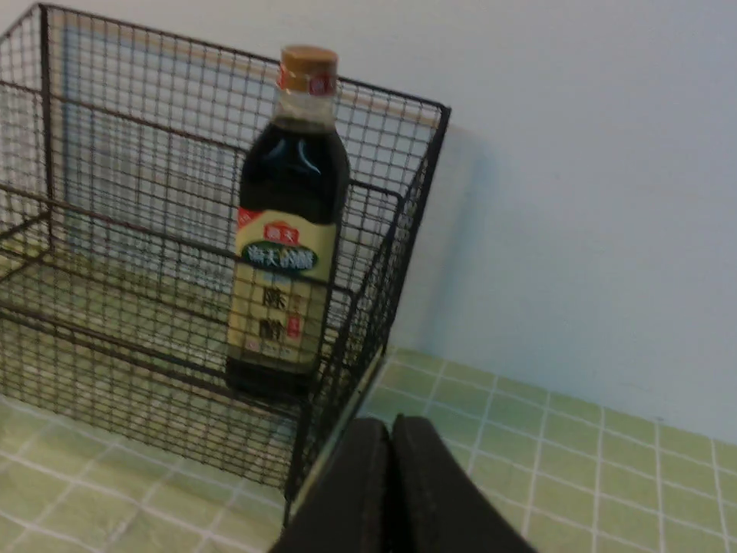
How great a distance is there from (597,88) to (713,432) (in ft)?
1.084

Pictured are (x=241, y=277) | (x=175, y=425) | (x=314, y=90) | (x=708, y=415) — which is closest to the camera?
(x=314, y=90)

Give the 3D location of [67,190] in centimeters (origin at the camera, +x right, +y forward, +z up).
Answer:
(-29.3, 68.4, 8.4)

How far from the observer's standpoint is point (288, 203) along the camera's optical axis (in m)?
0.416

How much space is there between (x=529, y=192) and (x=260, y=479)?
305 millimetres

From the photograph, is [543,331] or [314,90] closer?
[314,90]

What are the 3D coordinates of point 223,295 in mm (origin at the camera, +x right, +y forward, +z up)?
(-146, 700, -19)

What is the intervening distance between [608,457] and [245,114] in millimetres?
422

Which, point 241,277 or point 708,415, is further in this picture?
point 708,415

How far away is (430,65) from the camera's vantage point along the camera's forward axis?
0.538 metres

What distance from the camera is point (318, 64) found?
15.15 inches

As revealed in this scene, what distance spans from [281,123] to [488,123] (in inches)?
8.12

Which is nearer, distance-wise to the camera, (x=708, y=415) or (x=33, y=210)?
(x=708, y=415)

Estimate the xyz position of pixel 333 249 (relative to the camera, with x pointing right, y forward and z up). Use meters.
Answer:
(-0.022, 0.443, 0.017)

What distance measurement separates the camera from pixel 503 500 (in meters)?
0.520

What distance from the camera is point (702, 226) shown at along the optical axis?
543 millimetres

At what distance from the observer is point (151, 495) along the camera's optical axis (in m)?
0.471

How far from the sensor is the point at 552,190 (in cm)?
56.0

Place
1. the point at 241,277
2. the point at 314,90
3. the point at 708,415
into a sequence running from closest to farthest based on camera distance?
the point at 314,90
the point at 241,277
the point at 708,415

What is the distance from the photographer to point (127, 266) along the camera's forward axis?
2.347 ft

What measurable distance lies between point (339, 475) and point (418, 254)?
0.529m

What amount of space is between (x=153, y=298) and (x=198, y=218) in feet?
0.303

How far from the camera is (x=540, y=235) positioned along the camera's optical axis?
0.580 m
